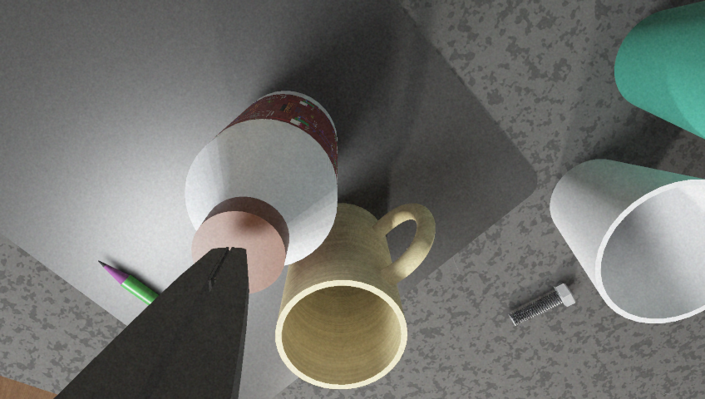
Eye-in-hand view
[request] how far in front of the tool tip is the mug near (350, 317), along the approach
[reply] 120 millimeters
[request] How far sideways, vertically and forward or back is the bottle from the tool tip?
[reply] right: 6 millimeters, up: 11 millimeters and forward: 30 millimeters
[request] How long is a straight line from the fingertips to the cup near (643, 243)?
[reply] 277 millimeters
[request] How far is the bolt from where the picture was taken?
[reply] 331 millimeters
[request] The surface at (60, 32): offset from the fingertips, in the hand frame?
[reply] left: 134 millimeters, up: 59 millimeters and forward: 159 millimeters
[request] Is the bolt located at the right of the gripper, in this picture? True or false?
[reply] true
